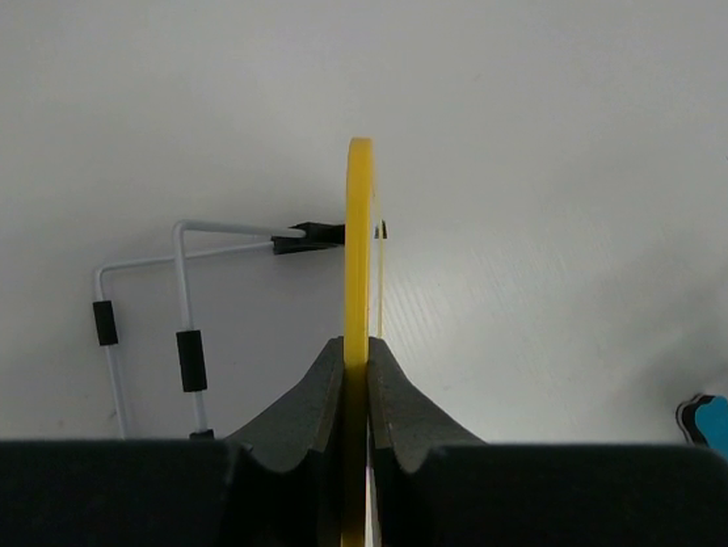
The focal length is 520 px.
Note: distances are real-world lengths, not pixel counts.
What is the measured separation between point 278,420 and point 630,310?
0.407m

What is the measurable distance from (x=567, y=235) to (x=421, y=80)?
0.543 feet

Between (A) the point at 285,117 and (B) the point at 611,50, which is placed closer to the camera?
(A) the point at 285,117

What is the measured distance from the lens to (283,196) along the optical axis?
346 millimetres

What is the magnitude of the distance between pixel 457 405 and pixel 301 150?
211 mm

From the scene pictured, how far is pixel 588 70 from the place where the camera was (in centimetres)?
43.2

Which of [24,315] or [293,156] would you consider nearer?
[24,315]

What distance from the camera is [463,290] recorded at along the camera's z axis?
14.88 inches

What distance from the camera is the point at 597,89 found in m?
0.433

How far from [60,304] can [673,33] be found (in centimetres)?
54.0

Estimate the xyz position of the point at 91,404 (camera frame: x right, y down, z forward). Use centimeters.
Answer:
(-16.2, 7.8, 30.0)

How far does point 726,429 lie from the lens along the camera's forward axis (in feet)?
1.363

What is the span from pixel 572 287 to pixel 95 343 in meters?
0.342

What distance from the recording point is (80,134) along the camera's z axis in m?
0.314

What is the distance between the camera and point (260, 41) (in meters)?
0.353

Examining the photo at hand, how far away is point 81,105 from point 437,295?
26.2 centimetres

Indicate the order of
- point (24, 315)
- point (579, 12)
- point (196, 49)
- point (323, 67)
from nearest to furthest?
1. point (24, 315)
2. point (196, 49)
3. point (323, 67)
4. point (579, 12)

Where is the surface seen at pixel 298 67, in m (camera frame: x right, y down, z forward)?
(-0.045, -0.142, 0.359)

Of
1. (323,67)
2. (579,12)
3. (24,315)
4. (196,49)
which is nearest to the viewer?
(24,315)

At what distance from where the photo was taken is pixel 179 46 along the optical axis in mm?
337

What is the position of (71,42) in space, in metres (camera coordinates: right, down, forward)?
(-0.181, -0.142, 0.318)

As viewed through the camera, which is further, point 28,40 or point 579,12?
point 579,12

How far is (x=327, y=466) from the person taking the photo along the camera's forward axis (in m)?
0.072
